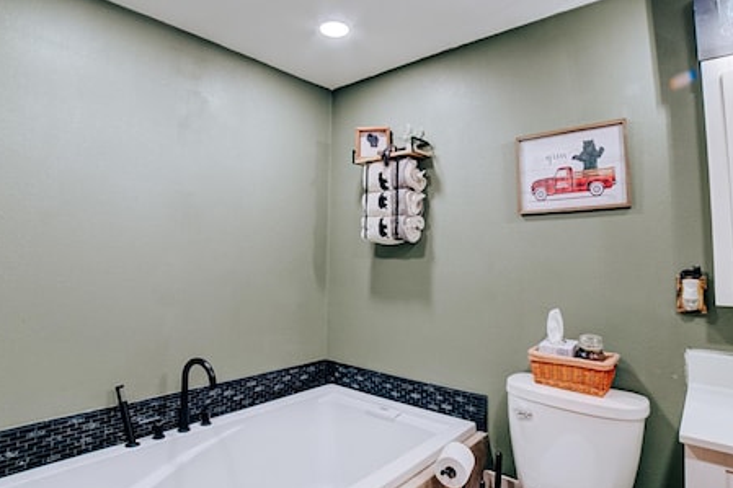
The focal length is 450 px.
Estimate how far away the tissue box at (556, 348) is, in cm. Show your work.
Edge pixels: (537, 346), (576, 348)
Physical size ≈ 15.7 cm
Apparent size = sqrt((576 - 537)^2 + (348 - 346)^2) = 39 px
Distance = focal length * physical size / apparent size = 450 * 15.7 / 39 = 181.2 cm
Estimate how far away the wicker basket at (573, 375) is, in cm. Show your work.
Edge pixels: (529, 367), (616, 373)
Physical size ≈ 32.8 cm
Apparent size = sqrt((616 - 529)^2 + (373 - 367)^2) = 87 px
Distance = focal length * physical size / apparent size = 450 * 32.8 / 87 = 169.7 cm
